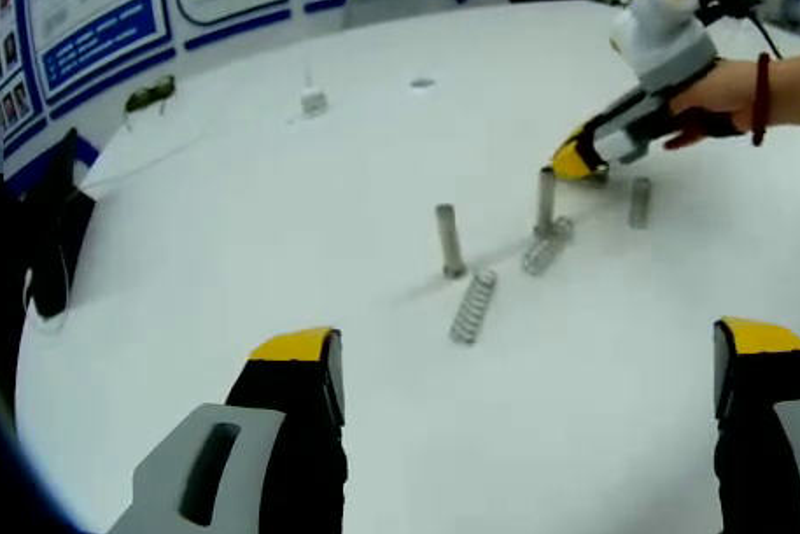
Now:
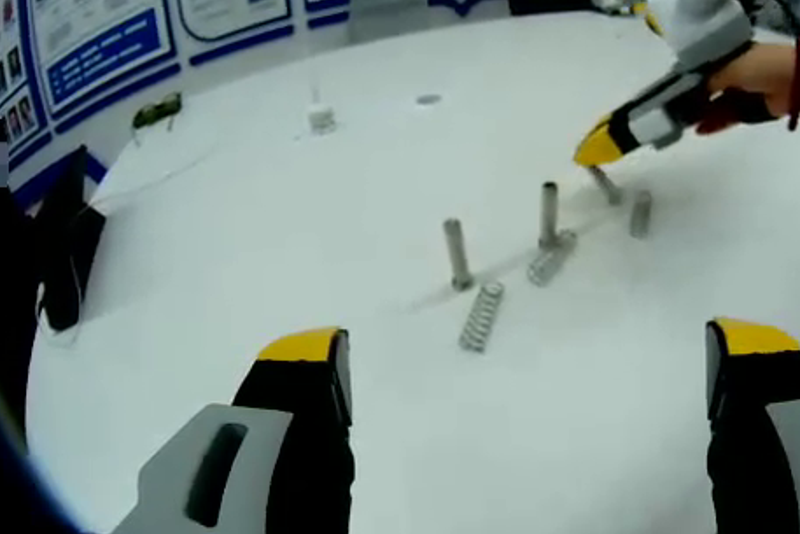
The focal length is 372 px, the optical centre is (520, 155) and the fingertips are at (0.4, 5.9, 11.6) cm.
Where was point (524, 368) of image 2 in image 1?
[517, 361]
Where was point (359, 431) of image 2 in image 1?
[349, 430]
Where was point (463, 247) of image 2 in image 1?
[455, 234]
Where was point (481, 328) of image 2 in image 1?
[473, 319]
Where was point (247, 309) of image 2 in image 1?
[238, 299]
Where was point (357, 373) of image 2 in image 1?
[349, 371]
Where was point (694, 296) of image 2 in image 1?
[691, 293]
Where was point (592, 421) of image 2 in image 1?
[588, 418]
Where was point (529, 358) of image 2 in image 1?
[523, 350]
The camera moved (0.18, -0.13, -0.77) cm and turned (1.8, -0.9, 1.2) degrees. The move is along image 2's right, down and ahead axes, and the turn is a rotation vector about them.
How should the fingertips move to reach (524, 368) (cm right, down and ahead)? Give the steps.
Same point in image 1: (517, 361)
Lens distortion: too large to triangulate
Depth by eye ≈ 20.0 cm
Right of the camera ≈ 0.2 cm
Down from the camera ≈ 13.0 cm
Offset = (right, down, depth) - fingertips = (0.2, 13.0, 20.0) - (0.4, 5.9, 11.6) = (-0.2, 7.1, 8.4) cm
Is that point where the fingertips would close? no
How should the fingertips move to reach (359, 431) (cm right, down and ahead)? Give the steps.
Same point in image 1: (349, 430)
Lens distortion: too large to triangulate
Depth by eye ≈ 15.5 cm
Right of the camera ≈ -9.3 cm
Down from the camera ≈ 15.9 cm
Offset = (right, down, depth) - fingertips = (-9.3, 15.9, 15.5) - (0.4, 5.9, 11.6) = (-9.7, 10.0, 3.9) cm
Is that point where the fingertips would close? no
